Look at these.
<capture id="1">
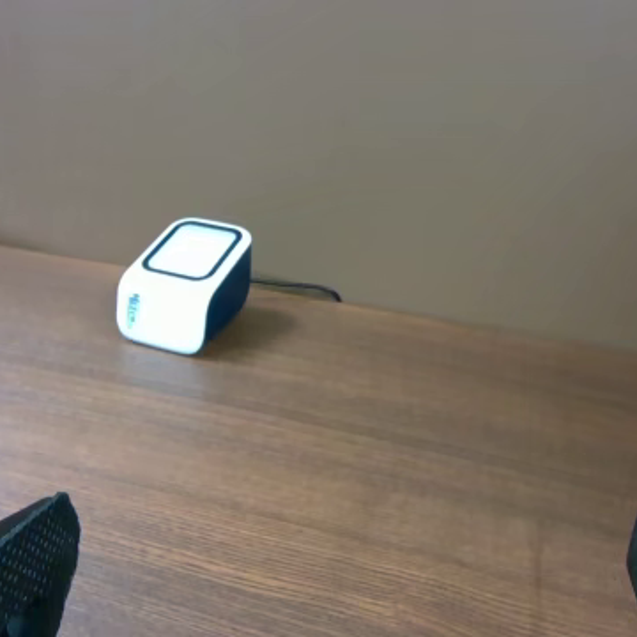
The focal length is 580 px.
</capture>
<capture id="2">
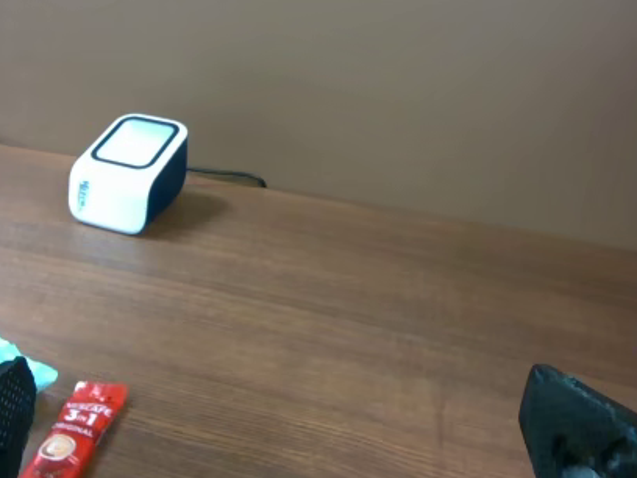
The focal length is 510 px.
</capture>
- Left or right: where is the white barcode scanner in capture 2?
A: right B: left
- B
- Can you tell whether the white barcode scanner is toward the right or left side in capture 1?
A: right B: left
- B
